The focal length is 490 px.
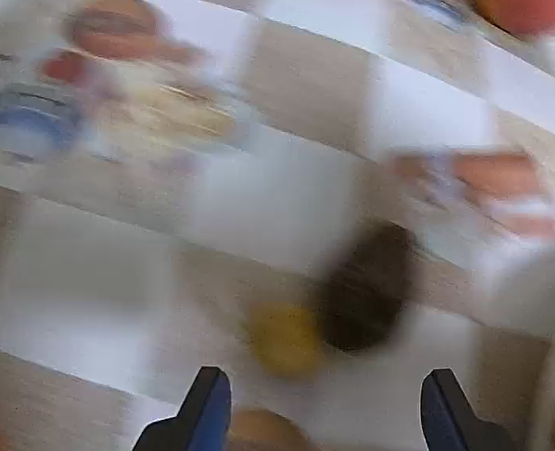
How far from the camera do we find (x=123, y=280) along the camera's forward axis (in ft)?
0.569

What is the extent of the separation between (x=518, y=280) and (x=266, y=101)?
146 millimetres

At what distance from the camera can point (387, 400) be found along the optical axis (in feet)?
0.584

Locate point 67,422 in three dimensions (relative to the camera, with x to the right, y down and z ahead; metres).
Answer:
(-0.074, 0.067, 0.149)

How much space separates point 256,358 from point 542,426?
113 mm

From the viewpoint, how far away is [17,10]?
205 mm

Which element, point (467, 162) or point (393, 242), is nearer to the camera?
point (393, 242)

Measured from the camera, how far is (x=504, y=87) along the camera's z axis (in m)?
0.255

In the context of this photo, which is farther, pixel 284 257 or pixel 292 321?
pixel 284 257

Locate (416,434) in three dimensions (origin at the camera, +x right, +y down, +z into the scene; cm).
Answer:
(5.4, 8.3, 17.5)

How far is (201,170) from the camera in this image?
0.198m

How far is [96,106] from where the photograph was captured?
197 millimetres

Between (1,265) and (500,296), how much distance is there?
0.701 ft

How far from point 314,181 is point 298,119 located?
0.102 ft

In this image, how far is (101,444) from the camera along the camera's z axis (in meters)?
0.149

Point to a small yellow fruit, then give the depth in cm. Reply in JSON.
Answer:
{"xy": [284, 339], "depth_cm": 15.9}

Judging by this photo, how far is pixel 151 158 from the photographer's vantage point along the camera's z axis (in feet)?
0.638

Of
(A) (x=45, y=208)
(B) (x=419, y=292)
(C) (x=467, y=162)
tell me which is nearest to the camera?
(A) (x=45, y=208)
